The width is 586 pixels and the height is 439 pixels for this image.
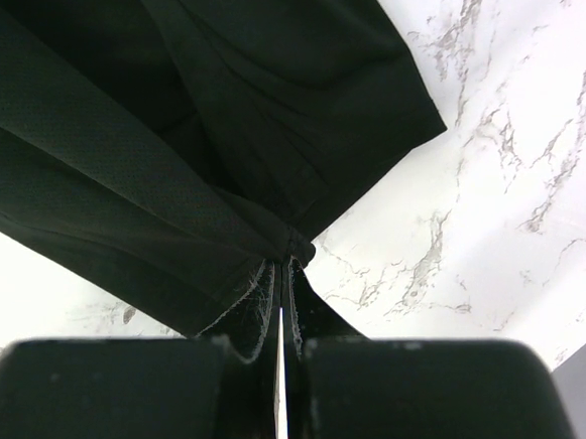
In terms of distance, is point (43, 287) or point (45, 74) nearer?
point (45, 74)

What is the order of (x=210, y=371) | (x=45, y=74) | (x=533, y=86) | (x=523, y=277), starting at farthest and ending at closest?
(x=523, y=277)
(x=533, y=86)
(x=45, y=74)
(x=210, y=371)

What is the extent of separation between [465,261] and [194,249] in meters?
0.176

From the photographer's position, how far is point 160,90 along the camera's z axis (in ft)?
0.608

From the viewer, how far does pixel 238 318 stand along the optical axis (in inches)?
3.50

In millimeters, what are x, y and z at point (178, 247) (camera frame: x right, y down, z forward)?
(-58, 14, 198)

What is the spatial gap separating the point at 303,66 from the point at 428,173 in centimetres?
10.0

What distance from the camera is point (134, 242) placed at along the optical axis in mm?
195

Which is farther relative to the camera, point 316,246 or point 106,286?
point 316,246

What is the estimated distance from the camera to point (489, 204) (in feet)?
0.825

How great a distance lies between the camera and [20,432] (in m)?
0.030

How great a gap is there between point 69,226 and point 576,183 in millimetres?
305

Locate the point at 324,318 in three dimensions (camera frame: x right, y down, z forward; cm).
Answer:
(0.7, 2.2, 8.8)

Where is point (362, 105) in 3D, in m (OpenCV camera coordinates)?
(0.036, -0.060, 0.206)

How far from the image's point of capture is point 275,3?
17.9cm

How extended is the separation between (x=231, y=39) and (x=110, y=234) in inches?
4.26

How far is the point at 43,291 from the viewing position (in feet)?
0.689

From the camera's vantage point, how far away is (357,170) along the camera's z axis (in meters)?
0.221

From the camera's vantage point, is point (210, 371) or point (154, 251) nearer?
point (210, 371)

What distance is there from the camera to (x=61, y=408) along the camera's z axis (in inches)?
1.21

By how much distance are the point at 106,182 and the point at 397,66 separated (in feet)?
0.497

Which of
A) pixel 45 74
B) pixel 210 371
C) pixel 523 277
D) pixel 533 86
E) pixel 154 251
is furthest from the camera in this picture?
pixel 523 277

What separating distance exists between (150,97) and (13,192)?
0.074m
